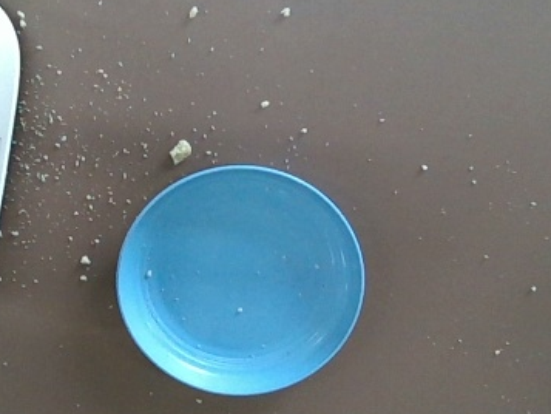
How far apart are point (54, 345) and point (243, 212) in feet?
0.667

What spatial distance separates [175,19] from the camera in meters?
0.439

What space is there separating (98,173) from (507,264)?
34.4cm

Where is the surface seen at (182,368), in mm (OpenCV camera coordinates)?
(-78, 136, 495)

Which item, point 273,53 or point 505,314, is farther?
point 505,314

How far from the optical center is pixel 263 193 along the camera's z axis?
468 millimetres

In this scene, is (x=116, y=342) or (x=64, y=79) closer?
(x=64, y=79)

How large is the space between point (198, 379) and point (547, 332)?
30.2 centimetres

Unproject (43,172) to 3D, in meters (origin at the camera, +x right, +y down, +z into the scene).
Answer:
(-0.185, -0.028, 0.458)

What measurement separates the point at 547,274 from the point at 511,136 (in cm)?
12.4

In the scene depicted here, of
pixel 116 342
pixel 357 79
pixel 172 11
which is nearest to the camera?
pixel 172 11

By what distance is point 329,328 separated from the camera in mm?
501

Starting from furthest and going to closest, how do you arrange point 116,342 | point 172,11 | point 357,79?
1. point 116,342
2. point 357,79
3. point 172,11

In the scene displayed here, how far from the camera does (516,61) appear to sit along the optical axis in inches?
18.72

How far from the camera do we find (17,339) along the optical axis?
49.4 centimetres

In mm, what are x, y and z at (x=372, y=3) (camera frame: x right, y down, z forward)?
(70, -149, 452)

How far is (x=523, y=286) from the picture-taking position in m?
0.528

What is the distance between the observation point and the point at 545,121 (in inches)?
19.32

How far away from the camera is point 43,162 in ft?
1.495

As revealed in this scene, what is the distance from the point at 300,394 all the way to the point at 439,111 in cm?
26.7

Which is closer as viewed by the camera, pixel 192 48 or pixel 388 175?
pixel 192 48

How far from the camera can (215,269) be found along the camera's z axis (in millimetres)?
489

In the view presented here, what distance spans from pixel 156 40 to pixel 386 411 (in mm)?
376
